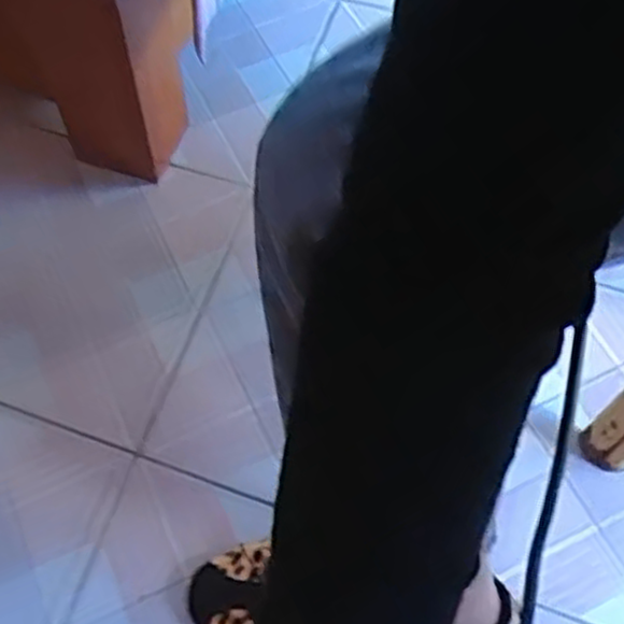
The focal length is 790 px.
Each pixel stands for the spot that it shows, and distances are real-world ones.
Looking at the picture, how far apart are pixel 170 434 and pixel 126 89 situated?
317 millimetres

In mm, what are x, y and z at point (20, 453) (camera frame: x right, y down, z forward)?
(-260, 125, 693)

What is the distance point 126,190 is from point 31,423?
0.870 feet

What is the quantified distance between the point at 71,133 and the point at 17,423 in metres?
0.32

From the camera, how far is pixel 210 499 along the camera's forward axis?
0.69 m

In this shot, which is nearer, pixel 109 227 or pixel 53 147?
pixel 109 227

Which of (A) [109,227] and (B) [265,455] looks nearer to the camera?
(B) [265,455]

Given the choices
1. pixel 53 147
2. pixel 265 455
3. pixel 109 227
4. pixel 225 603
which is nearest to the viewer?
pixel 225 603

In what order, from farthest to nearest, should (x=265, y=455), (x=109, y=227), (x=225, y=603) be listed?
(x=109, y=227) → (x=265, y=455) → (x=225, y=603)

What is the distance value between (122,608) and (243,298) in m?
0.29

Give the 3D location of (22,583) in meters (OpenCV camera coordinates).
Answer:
(-0.240, 0.222, 0.650)

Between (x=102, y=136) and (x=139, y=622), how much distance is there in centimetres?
45.4

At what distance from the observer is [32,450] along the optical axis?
27.30 inches

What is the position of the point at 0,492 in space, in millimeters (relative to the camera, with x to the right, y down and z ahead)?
(-272, 156, 678)

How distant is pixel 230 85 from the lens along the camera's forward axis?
878 millimetres

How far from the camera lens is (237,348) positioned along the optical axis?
2.461ft

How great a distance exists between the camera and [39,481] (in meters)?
0.68

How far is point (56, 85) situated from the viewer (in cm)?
72.8

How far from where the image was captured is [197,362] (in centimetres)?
74.2

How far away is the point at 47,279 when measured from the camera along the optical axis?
0.76 metres

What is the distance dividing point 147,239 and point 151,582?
1.076 feet

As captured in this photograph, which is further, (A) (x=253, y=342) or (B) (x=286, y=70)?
(B) (x=286, y=70)

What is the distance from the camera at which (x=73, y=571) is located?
659 mm
